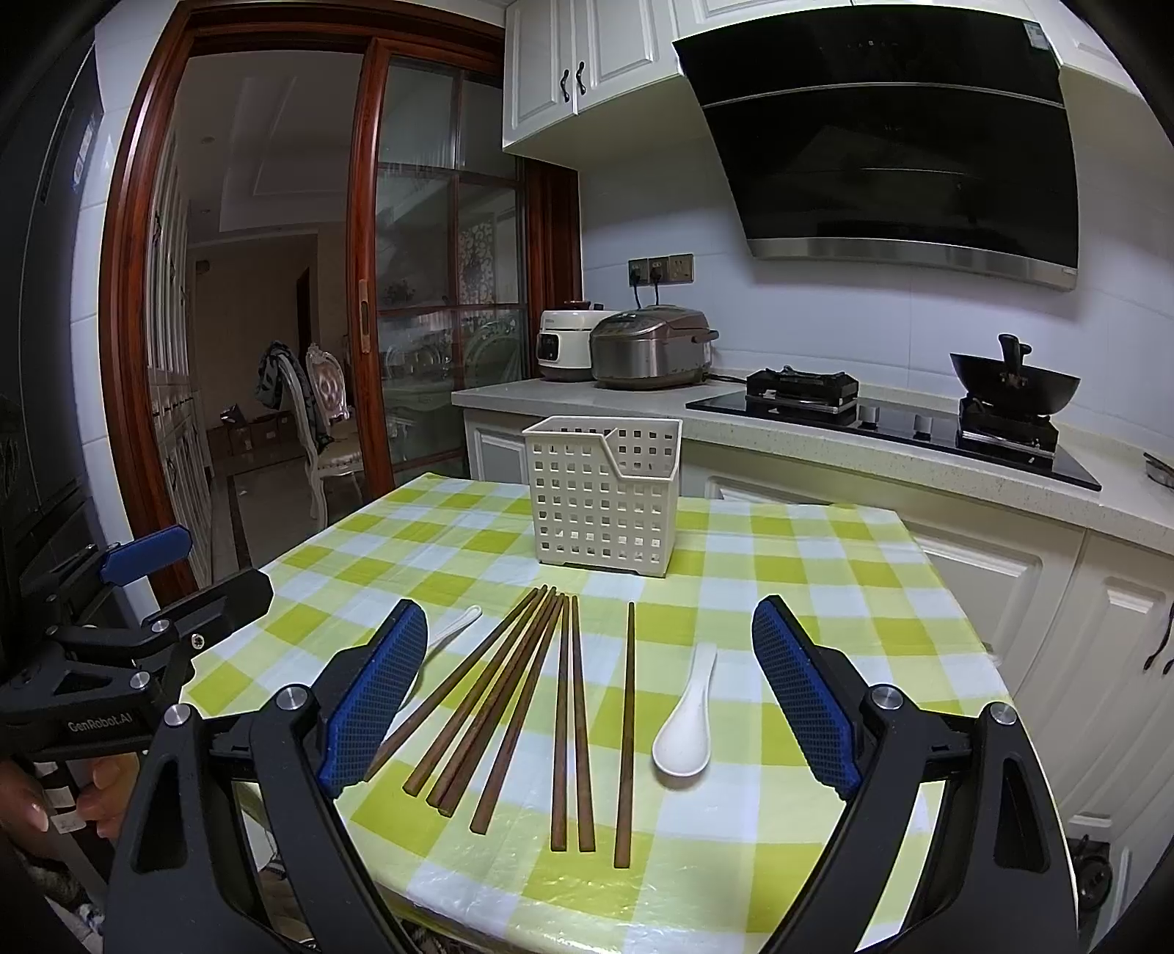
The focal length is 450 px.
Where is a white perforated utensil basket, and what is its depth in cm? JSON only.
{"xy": [605, 481], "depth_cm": 43.5}
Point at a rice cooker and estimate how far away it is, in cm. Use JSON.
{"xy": [564, 329], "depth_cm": 130.2}
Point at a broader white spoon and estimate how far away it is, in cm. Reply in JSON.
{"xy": [682, 740], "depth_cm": 24.4}
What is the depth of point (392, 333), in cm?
127.2
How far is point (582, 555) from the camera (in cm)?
47.2
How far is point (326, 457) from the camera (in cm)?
214.9
